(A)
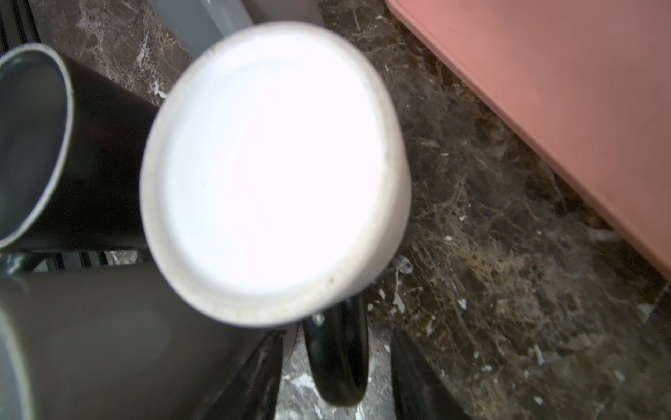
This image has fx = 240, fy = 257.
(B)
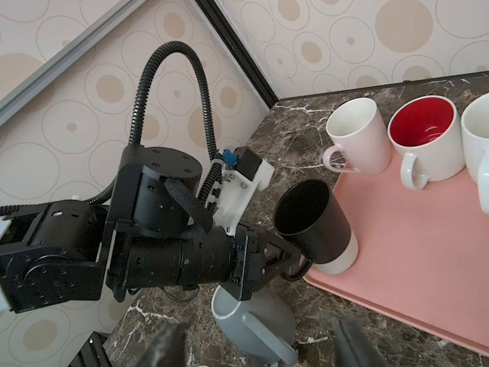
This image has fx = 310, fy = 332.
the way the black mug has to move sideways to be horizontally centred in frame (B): left.
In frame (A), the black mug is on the left.
